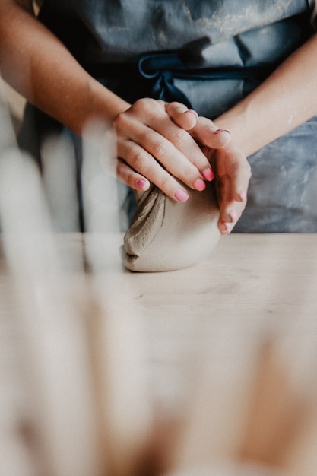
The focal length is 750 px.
Input: What's the lump of clay's width? In inches, please. A rough figure will do.
Output: Roughly 6 inches
